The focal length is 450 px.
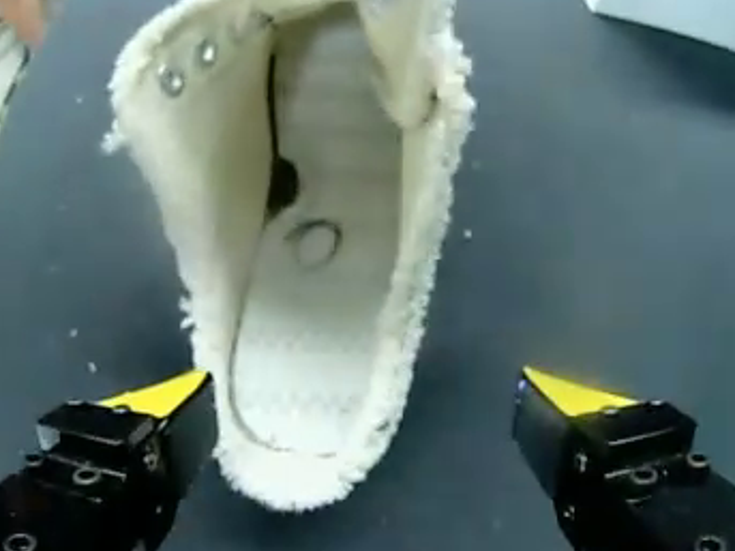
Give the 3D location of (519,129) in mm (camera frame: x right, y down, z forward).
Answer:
(81, -76, 224)

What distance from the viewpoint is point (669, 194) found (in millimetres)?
221

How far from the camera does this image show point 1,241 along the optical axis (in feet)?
0.607

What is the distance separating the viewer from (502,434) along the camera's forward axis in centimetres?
18.1

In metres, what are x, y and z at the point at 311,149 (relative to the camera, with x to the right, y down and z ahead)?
(-0.026, -0.058, 0.203)

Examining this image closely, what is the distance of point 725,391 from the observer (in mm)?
190

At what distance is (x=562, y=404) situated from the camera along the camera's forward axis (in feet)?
0.304

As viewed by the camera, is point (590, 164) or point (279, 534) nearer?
point (279, 534)

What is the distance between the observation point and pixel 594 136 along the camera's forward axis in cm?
22.8

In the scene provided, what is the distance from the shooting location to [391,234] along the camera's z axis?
19.1 centimetres

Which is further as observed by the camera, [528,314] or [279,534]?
[528,314]

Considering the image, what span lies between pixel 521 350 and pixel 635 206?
107 mm

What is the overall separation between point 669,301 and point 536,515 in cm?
12.8

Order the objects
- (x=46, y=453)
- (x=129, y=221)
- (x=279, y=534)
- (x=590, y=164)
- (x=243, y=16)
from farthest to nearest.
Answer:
(x=590, y=164) > (x=129, y=221) > (x=279, y=534) > (x=243, y=16) > (x=46, y=453)

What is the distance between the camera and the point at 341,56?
22.6 cm

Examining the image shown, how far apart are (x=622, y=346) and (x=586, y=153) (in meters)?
0.106

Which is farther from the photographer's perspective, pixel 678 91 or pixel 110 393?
pixel 678 91

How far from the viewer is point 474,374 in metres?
0.187

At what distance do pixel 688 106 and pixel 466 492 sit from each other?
11.19 inches

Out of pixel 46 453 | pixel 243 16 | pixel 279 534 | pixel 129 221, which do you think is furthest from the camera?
pixel 129 221

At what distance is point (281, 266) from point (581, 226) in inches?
5.76

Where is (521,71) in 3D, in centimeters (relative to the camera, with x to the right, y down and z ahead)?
(9.1, -11.7, 23.6)

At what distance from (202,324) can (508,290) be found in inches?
5.12
